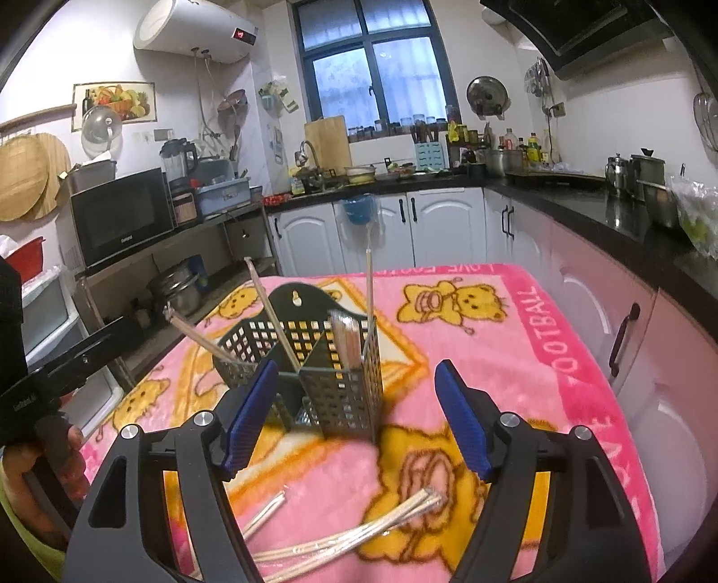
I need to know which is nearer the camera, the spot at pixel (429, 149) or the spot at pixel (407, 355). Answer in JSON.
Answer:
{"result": "spot at pixel (407, 355)"}
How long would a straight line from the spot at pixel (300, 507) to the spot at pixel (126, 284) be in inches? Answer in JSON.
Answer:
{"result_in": 52.5}
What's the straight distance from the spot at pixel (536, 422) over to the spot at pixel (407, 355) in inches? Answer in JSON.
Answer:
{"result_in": 8.4}
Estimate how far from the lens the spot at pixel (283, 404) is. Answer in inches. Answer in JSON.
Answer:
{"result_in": 11.1}
